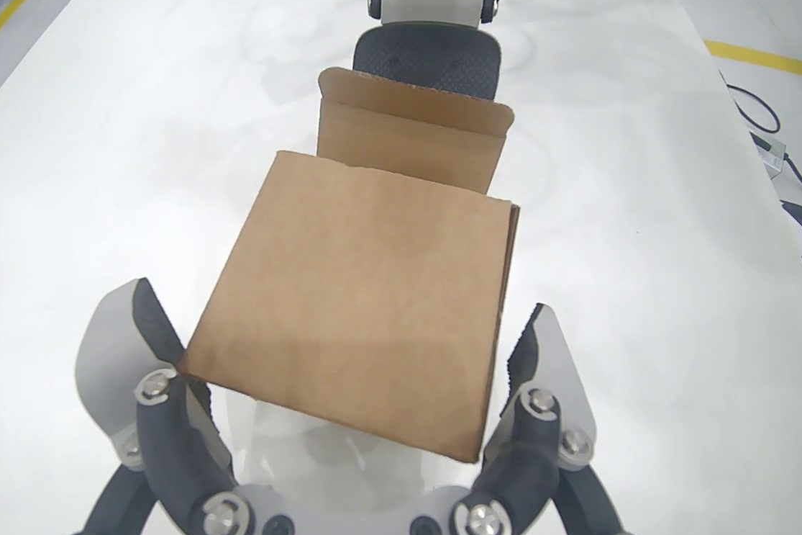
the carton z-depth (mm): 108
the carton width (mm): 83
